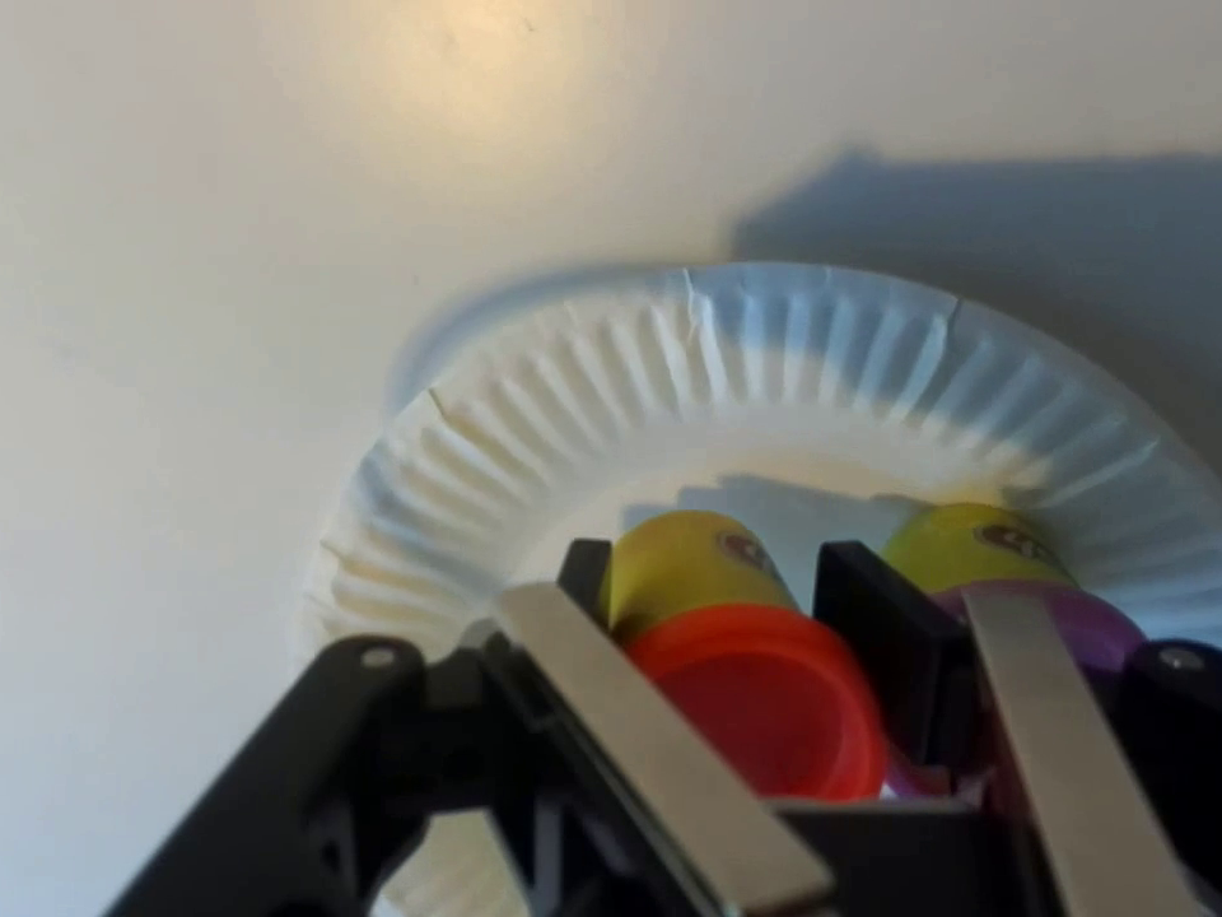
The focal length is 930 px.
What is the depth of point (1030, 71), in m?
0.176
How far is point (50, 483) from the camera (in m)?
0.247
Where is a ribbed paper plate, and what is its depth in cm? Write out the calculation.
Pixel: (801, 396)
Edges: (364, 460), (1213, 477)
Size in pixels = √((1213 - 364)² + (477 - 460)²) = 849 px
Real size ≈ 17.5 cm
Depth = focal length × real size / size in pixels = 930 × 17.5 / 849 = 19.2 cm
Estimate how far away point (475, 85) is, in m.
0.194
